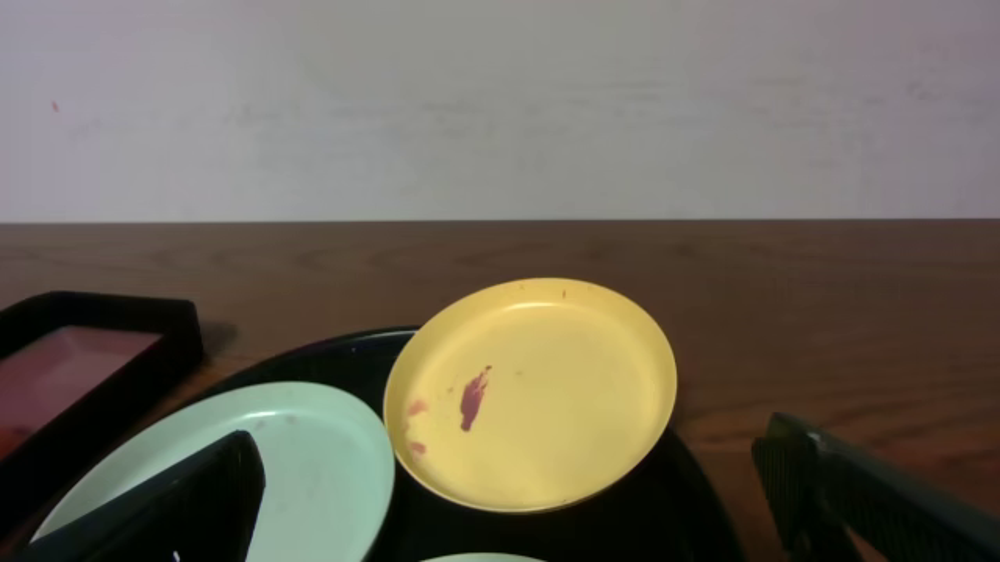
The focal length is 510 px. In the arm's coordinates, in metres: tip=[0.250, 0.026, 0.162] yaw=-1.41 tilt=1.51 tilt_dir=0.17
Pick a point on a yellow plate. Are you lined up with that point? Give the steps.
Yellow plate: at (533, 387)
Spot straight below the gripper: below the image
Error right in the image ≈ 0.012 m
Error up in the image ≈ 0.195 m
Image right, in the arm's axes = (cos(yaw), sin(yaw)) = (cos(-1.41), sin(-1.41)) = (0.160, -0.987)
Image up, in the arm's axes = (-sin(yaw), cos(yaw)) = (0.987, 0.160)
Move = error right × image right + error up × image up = 0.012 × (0.160, -0.987) + 0.195 × (0.987, 0.160) = (0.194, 0.019) m
Goal = tip + move = (0.250, 0.026) + (0.194, 0.019) = (0.444, 0.045) m
Length of the move = √(0.194² + 0.019²) = 0.195 m
Lined up (within 0.02 m)? 0.195 ≥ 0.02, so no
